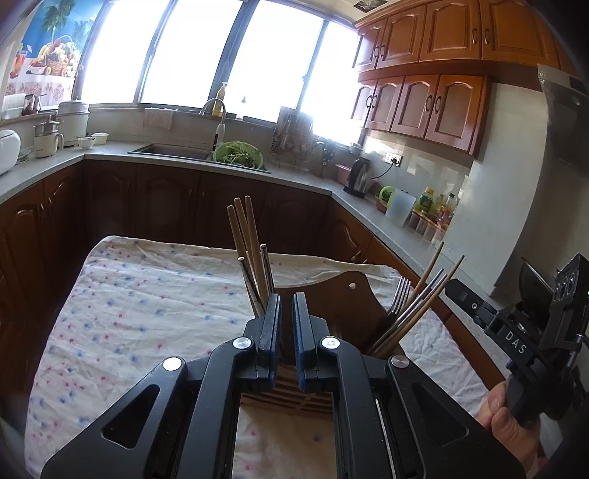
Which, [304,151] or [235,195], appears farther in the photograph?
[304,151]

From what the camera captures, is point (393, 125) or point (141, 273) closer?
point (141, 273)

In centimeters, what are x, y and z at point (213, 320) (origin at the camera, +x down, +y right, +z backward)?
(12.3, -11.0, -33.1)

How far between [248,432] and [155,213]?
117.9 cm

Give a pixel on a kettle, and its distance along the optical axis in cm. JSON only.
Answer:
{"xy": [359, 175], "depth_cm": 131.3}

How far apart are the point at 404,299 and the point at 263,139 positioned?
1588 millimetres

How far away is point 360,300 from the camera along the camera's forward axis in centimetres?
21.4

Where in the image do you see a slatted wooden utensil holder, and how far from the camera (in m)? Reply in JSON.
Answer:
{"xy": [350, 291], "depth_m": 0.212}

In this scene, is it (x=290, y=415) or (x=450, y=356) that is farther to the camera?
(x=450, y=356)

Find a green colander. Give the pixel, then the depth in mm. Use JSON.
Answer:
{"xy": [238, 155], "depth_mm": 1311}

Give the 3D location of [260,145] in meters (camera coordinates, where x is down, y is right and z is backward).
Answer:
(-0.710, -0.167, -1.568)

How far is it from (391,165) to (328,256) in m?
0.94

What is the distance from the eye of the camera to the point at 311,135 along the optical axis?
1.46 metres

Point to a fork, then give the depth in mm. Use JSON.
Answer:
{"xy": [399, 293], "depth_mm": 220}

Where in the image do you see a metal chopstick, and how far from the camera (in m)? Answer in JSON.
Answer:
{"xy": [265, 265], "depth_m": 0.146}

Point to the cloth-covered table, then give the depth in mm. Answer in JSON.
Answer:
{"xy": [147, 295], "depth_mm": 327}

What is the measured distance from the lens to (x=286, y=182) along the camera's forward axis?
1.19 m

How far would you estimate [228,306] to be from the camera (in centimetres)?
36.9

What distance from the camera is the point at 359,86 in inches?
58.26

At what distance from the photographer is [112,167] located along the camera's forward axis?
90.1 cm

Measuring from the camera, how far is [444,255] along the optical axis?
835mm

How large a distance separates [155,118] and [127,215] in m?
0.76

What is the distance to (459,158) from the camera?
84.5 cm
